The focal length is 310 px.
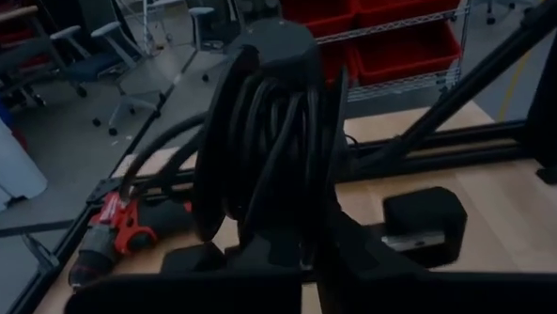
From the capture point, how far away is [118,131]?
2.626 meters

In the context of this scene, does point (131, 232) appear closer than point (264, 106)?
No

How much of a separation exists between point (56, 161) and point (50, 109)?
4.635ft

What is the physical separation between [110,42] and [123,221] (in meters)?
2.353

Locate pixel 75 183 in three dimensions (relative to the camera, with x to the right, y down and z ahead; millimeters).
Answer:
(-1406, 186, 2102)

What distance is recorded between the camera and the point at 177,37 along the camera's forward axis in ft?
14.659

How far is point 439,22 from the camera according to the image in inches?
64.27

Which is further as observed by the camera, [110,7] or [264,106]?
[110,7]

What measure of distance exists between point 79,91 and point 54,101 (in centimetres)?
43.0

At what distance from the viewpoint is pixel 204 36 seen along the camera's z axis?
8.950 feet

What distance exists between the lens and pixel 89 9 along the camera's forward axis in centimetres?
244.5

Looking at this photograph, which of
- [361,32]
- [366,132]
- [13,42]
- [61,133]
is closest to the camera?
[366,132]

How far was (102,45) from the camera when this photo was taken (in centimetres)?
245.8

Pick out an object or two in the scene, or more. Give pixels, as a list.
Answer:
- black cord [261, 155]

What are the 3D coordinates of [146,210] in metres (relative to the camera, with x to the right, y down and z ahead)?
(-0.198, 0.080, 0.457)

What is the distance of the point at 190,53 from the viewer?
13.097 ft

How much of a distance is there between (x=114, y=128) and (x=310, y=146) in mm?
2904

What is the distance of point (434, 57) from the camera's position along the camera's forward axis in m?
1.673
